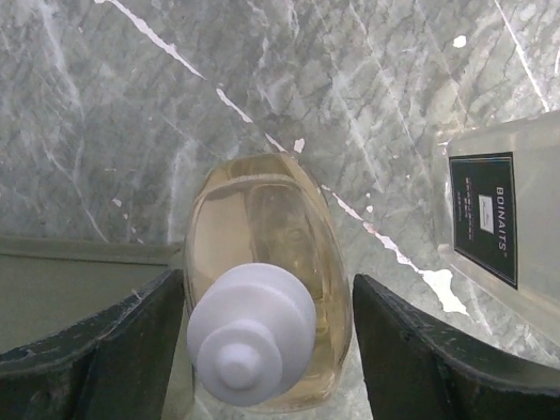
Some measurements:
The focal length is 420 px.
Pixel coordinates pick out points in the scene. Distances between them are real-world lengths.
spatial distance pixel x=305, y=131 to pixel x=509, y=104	12.3 cm
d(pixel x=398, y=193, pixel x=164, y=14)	18.7 cm
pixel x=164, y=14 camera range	26.9 cm
